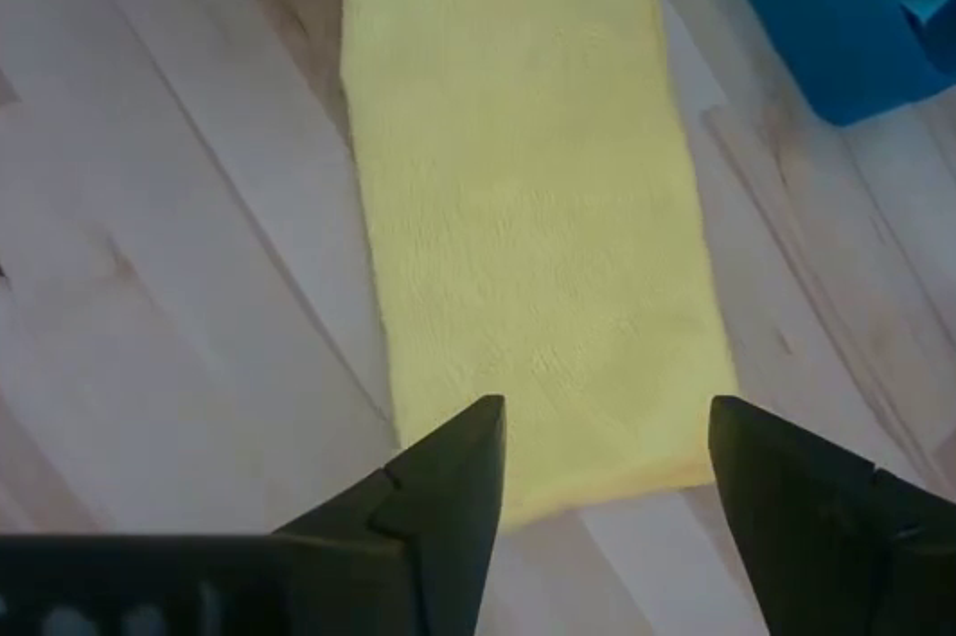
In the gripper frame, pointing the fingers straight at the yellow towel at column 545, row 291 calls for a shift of 1.5 cm to the left and 2.2 cm down.
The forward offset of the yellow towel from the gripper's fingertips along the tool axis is 13.9 cm.
